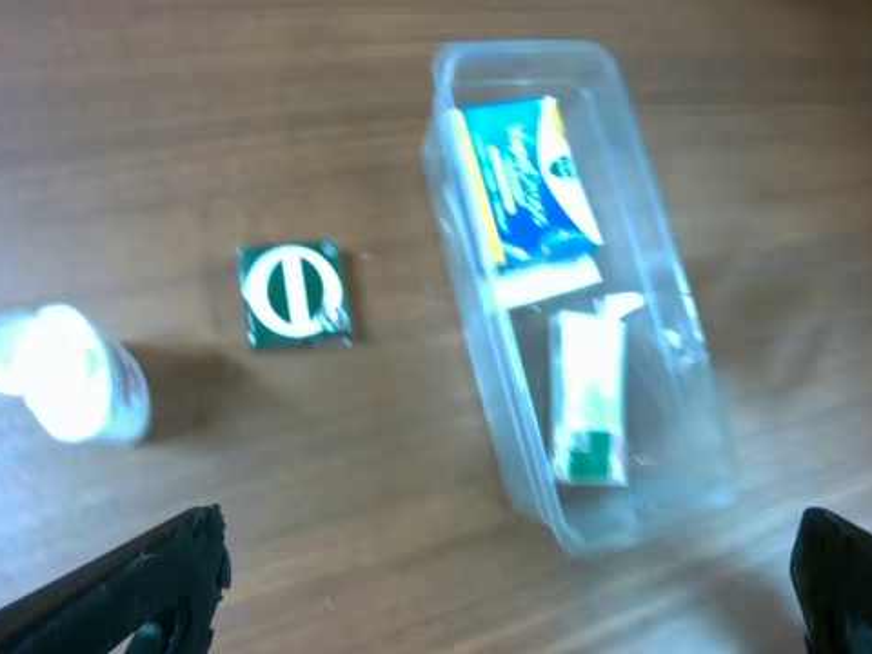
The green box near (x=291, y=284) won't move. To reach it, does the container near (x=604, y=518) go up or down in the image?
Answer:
up
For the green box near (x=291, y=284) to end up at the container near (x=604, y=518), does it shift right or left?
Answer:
right
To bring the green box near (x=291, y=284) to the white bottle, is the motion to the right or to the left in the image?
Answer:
left
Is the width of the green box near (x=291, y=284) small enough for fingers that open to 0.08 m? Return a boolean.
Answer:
true
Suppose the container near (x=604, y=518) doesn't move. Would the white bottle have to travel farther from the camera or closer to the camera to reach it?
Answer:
farther
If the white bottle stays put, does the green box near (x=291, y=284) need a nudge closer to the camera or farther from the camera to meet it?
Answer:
closer
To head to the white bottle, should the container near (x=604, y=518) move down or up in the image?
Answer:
up
